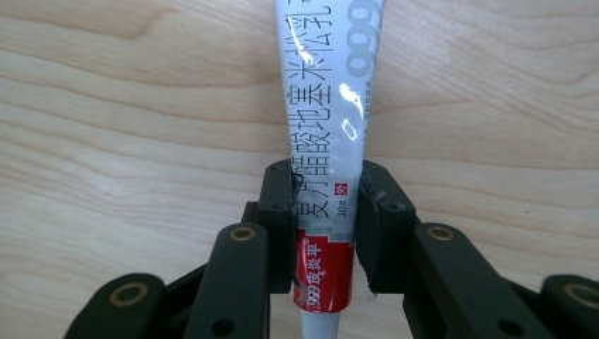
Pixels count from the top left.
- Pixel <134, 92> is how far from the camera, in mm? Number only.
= 112
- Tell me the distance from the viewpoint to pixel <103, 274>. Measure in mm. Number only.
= 136
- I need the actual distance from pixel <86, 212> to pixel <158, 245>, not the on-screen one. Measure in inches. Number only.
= 1.3
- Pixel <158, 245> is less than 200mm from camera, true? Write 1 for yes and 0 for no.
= 1
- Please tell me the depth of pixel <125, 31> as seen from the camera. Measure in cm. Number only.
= 10.6
